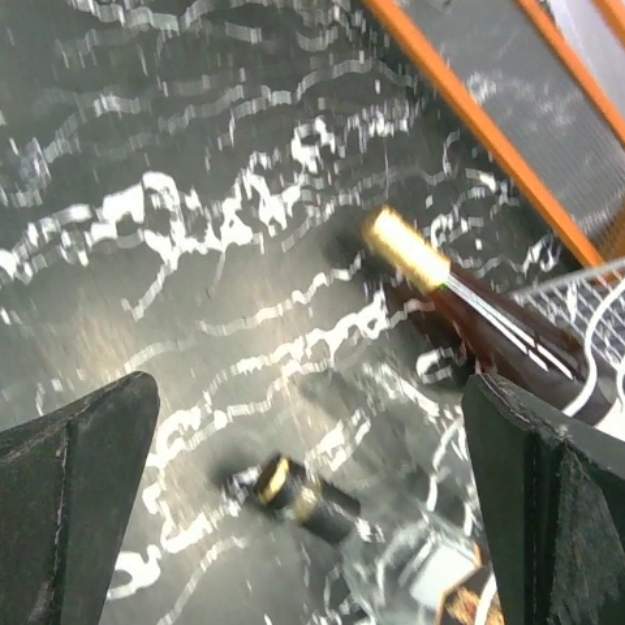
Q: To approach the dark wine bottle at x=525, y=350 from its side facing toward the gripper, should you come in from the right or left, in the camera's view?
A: left
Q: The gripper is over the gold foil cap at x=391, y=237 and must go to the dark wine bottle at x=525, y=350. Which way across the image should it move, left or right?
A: right
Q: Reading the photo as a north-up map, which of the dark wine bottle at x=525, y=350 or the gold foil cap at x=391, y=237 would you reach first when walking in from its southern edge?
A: the dark wine bottle
